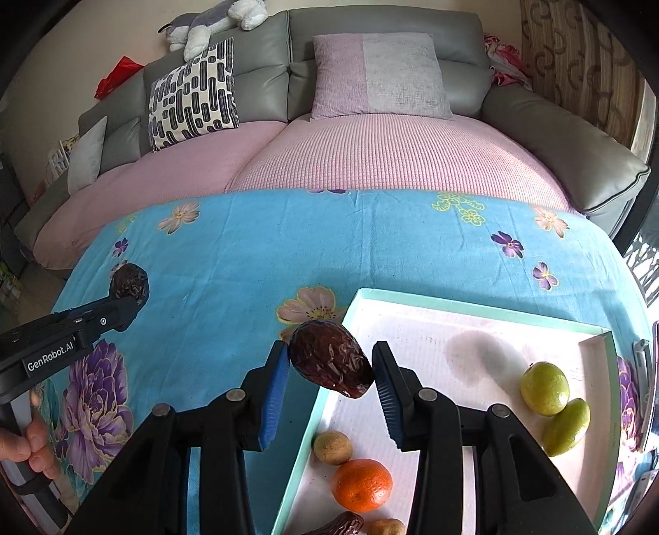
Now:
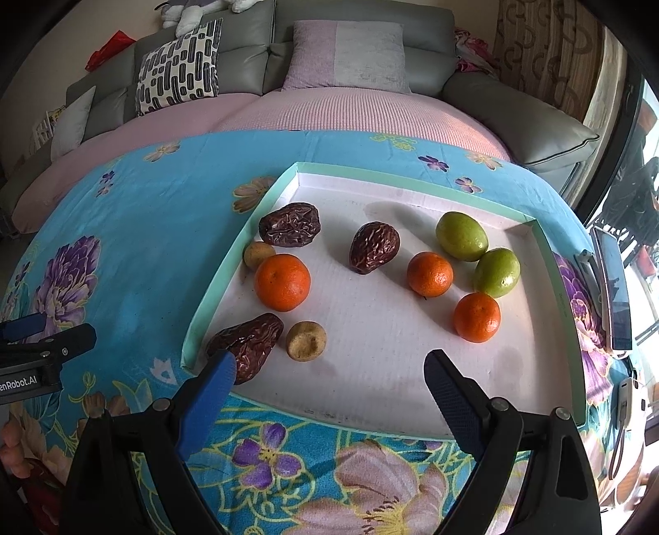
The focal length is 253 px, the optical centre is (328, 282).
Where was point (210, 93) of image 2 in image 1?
[229, 124]
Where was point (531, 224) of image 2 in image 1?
[605, 334]
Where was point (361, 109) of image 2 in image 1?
[407, 150]
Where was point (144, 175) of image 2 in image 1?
[161, 256]
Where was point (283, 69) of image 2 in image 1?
[308, 93]
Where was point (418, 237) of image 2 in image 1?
[500, 386]
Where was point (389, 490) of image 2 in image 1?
out of view
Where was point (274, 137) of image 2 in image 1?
[315, 207]
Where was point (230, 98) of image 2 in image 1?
[252, 130]
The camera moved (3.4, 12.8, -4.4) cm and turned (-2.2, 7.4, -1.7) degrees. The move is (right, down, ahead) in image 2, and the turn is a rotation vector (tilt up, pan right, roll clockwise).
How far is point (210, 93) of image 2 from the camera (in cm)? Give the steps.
Match in image 1: (229, 124)
Lens distortion: too large to triangulate
Estimated depth: about 65.1 cm
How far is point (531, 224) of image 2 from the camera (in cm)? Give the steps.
Match in image 1: (605, 334)
Lens distortion: too large to triangulate
Estimated depth: about 22.2 cm
